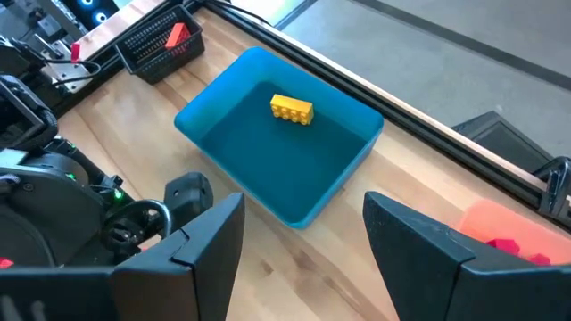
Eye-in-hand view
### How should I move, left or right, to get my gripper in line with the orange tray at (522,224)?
right

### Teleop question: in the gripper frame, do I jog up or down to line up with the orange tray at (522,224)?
down

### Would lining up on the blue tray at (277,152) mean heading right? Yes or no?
no

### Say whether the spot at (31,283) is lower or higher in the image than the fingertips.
lower

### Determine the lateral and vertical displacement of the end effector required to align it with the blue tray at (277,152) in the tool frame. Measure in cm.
2.1 cm left / 9.1 cm down

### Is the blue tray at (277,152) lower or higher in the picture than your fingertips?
higher

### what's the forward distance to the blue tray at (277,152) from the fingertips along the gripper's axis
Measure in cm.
33.2 cm

